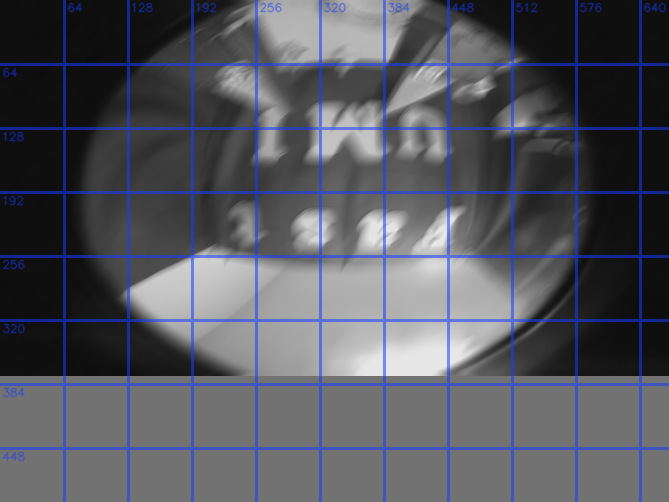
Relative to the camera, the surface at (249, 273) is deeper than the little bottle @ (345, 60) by 49 in.
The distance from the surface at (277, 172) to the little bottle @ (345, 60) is 30 in.
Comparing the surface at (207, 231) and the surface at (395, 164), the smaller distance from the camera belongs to the surface at (395, 164).
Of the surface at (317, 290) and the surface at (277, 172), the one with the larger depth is the surface at (317, 290).
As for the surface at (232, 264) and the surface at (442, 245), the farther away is the surface at (232, 264).
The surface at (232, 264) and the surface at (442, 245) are 81 in apart.
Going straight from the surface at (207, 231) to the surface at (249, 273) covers 50 in.
